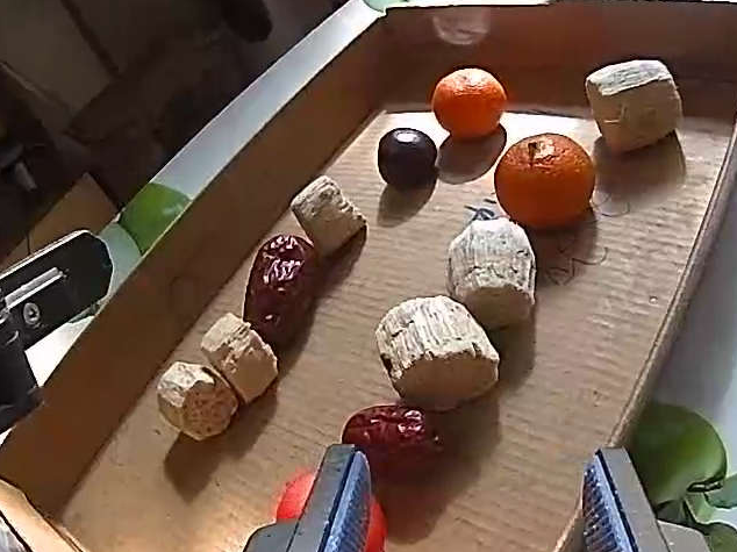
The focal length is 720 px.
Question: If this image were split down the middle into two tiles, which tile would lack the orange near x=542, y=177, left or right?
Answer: left

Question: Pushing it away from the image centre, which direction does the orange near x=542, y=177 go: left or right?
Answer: right

